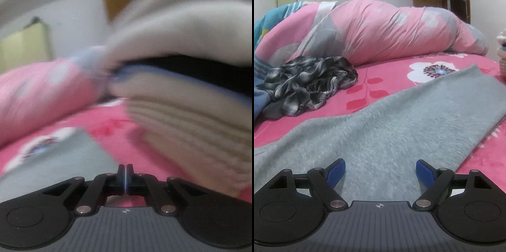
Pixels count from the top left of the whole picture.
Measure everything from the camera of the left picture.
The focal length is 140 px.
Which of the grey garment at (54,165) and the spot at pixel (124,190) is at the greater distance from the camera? Looks like the grey garment at (54,165).
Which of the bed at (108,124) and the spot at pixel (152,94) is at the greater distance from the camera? Looks like the bed at (108,124).
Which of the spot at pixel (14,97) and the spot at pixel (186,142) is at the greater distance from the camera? Looks like the spot at pixel (14,97).
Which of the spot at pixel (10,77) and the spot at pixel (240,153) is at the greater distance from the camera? Looks like the spot at pixel (10,77).
